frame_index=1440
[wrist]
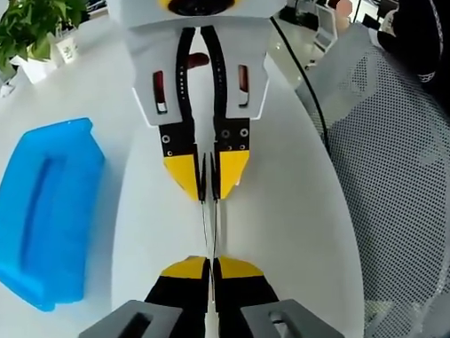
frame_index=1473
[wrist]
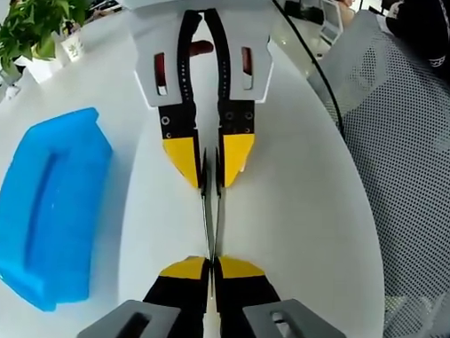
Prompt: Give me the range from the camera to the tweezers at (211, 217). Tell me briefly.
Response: The depth is 0.138 metres.

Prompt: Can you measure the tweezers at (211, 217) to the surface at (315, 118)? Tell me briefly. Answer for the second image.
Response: Roughly 0.164 metres in a straight line.

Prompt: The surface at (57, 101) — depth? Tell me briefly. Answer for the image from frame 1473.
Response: It's 0.232 metres away.

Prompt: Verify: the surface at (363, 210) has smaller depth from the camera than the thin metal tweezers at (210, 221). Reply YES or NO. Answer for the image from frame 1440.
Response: NO.

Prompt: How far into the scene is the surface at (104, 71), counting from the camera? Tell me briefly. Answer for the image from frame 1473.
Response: 0.271 metres.

